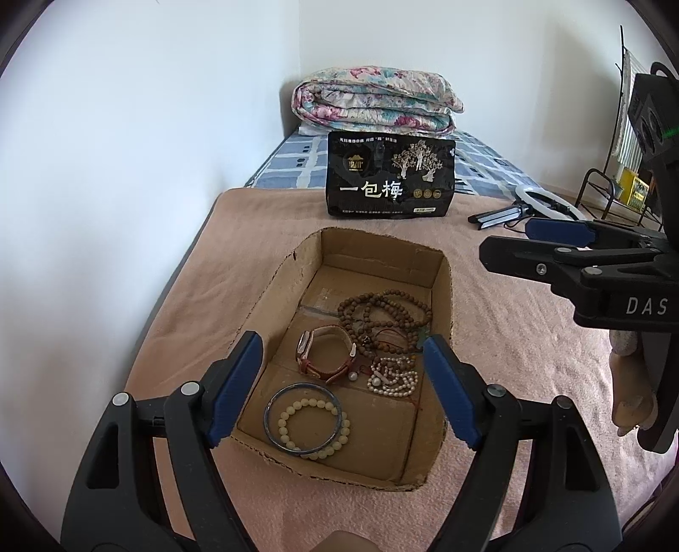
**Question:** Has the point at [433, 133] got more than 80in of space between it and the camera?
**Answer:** Nope

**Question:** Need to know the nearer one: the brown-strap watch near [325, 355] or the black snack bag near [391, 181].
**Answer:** brown-strap watch

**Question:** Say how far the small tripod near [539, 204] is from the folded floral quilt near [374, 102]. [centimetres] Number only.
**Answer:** 75.9

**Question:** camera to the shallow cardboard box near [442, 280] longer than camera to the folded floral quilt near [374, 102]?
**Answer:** Nope

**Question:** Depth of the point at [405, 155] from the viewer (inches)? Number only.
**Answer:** 16.0

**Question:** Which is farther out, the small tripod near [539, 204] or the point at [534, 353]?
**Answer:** small tripod near [539, 204]

